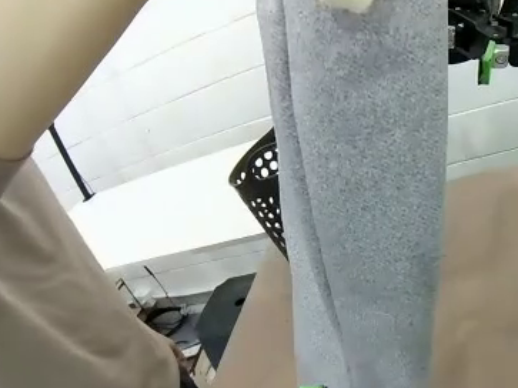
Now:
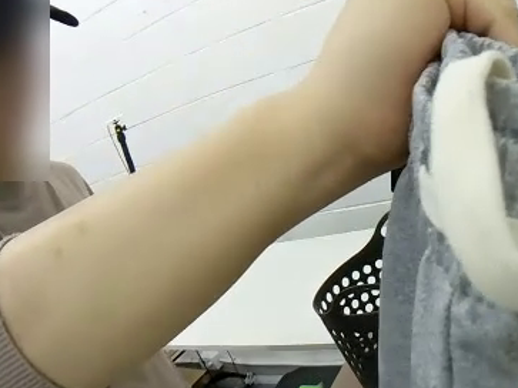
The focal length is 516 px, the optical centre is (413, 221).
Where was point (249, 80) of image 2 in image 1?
[149, 6]
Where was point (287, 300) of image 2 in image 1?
[208, 205]
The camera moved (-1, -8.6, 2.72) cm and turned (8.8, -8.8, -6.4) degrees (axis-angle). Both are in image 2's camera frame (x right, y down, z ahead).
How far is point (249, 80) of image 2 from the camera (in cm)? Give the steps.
Match in image 1: (149, 6)
Lens distortion: too large to triangulate
Depth ≈ 185.2 cm
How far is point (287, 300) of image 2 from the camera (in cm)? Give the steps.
Match in image 1: (208, 205)
Lens distortion: too large to triangulate
Depth ≈ 121.0 cm
